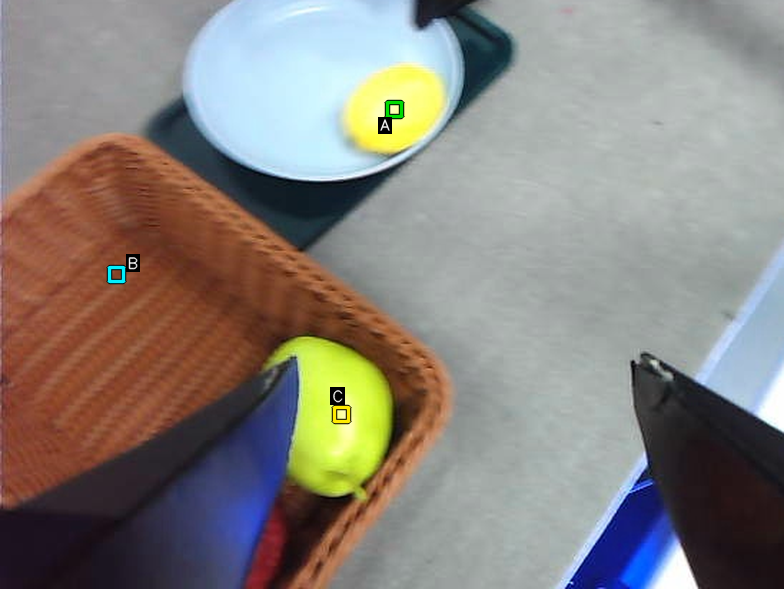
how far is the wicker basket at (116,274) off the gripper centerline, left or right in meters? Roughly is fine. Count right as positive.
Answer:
-0.24
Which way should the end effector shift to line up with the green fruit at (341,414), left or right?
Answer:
left
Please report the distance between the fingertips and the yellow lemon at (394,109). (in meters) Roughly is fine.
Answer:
0.37
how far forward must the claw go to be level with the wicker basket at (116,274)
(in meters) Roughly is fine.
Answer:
0.30
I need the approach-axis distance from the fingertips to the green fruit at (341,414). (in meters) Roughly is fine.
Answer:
0.17
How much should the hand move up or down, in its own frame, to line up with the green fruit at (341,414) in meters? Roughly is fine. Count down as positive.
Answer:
0.12
